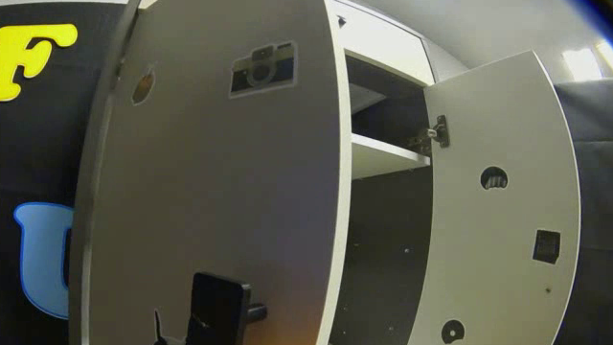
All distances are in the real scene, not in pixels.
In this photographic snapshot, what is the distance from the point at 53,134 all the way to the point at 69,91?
11.0cm

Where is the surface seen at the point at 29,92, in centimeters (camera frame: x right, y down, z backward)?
(-52.1, -22.4, -41.3)

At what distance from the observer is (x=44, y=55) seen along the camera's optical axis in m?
0.437

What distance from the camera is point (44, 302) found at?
0.350m

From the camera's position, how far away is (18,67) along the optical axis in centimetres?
40.5

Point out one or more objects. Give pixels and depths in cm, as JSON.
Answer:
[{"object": "black bar handle", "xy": [215, 322], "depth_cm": 10.2}]

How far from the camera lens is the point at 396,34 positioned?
1.150 feet

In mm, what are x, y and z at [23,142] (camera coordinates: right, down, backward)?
(-514, -98, -396)

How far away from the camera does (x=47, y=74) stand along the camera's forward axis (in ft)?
1.433

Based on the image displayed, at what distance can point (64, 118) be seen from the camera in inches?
17.56

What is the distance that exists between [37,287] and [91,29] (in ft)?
2.104

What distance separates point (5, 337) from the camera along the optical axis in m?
0.283

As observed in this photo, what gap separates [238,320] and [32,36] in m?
0.774

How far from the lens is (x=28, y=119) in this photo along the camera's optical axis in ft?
1.335

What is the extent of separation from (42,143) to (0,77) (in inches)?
9.06
